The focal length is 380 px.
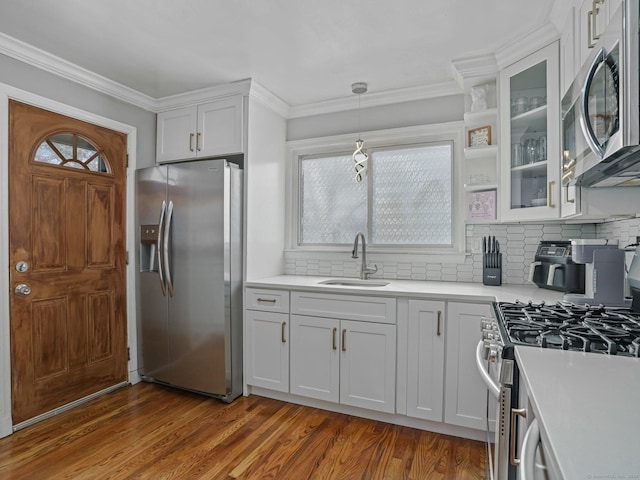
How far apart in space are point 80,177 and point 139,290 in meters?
0.97

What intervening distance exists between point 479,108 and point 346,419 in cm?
230

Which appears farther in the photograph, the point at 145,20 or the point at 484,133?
the point at 484,133

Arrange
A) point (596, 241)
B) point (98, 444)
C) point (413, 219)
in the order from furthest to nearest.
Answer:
1. point (413, 219)
2. point (98, 444)
3. point (596, 241)

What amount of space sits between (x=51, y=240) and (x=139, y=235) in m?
0.64

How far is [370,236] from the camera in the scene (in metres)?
3.25

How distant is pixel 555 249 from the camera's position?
2305mm

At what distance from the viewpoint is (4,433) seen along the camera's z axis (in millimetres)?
2266

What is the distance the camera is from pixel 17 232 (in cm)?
236

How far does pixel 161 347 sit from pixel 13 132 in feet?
5.76

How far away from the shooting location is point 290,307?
8.98ft

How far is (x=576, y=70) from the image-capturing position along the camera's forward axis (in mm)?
1763

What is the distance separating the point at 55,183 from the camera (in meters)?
2.56

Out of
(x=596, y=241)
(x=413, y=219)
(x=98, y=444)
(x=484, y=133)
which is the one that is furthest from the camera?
(x=413, y=219)

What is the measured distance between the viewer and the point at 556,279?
7.14 ft

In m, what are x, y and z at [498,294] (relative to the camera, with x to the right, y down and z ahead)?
(1.05, 0.32, 2.24)

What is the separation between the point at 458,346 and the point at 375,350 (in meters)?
0.52

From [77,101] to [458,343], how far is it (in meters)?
3.04

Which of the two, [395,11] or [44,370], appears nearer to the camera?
[395,11]

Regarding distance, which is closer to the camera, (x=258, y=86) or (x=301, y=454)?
(x=301, y=454)

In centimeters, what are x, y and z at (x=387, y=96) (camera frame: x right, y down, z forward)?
(55, -116, 310)

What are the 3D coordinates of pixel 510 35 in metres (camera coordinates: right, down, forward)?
(1.11, -1.19, 2.23)

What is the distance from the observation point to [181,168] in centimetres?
287
